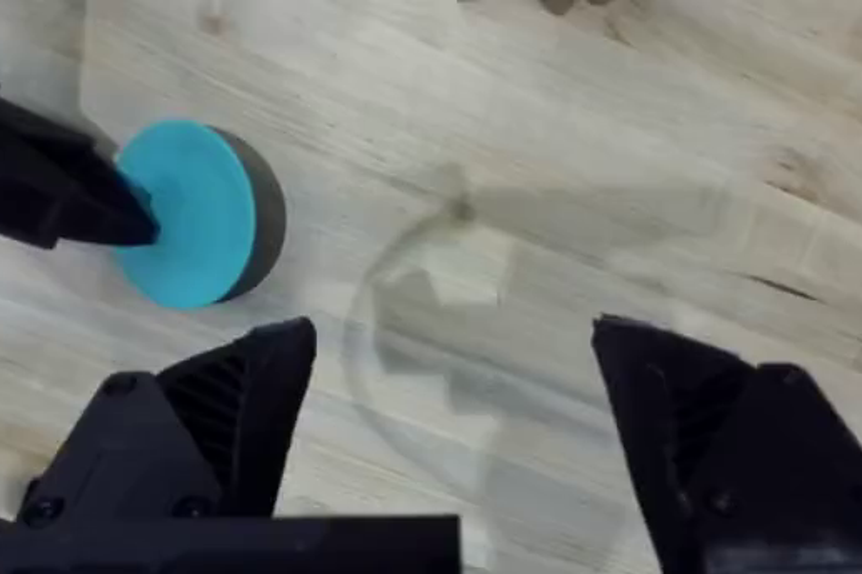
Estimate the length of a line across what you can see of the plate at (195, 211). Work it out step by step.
True span ≈ 11.6 cm
Opposite edges: (196, 306), (203, 123)
Span in the image = √((203 - 196)² + (306 - 123)²) = 183 px
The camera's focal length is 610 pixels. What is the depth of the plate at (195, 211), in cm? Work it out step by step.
Depth = focal length × true span / span in the image = 610 × 11.6 / 183 = 38.7 cm
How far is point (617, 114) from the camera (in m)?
0.39
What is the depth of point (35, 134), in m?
0.34
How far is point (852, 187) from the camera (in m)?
0.40
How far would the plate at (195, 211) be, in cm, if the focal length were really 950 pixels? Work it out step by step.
Depth = focal length × true span / span in the image = 950 × 11.6 / 183 = 60.2 cm
